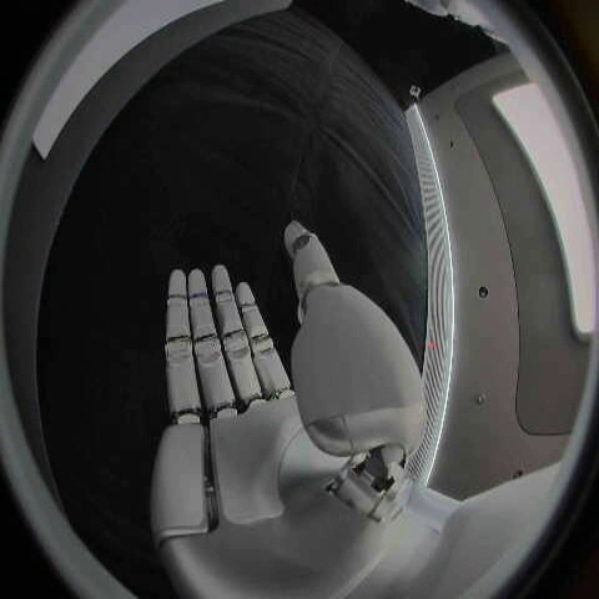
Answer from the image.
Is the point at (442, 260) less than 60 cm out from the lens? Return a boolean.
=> False
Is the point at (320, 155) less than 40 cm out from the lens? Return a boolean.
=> False
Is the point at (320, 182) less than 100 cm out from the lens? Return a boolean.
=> True
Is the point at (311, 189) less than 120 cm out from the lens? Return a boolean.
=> True
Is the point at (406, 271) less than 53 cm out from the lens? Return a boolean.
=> False
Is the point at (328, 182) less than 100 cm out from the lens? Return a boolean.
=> True
